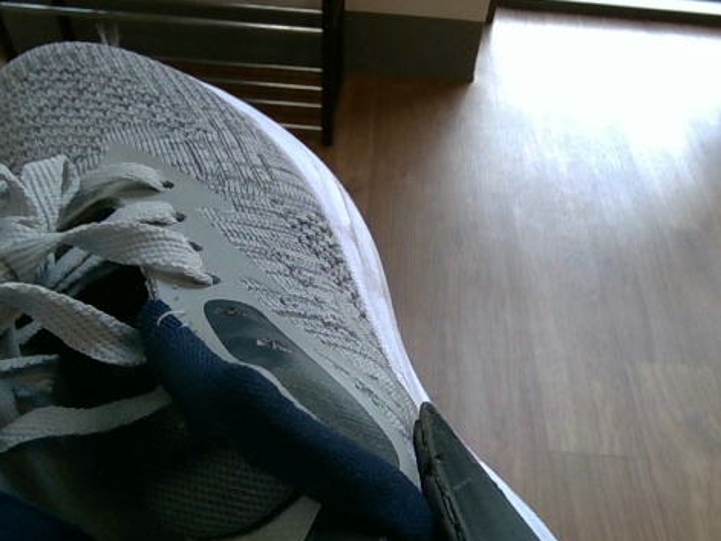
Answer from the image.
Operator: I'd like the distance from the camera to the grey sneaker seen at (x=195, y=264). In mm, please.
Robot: 114 mm.
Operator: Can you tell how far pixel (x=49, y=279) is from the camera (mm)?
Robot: 118 mm.
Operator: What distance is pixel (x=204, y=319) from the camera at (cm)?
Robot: 9.9 cm.
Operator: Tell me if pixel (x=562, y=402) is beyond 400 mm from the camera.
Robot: Yep.
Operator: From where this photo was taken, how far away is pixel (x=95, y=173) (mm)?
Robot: 149 mm.
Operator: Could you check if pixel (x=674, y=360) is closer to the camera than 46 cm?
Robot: Nope.
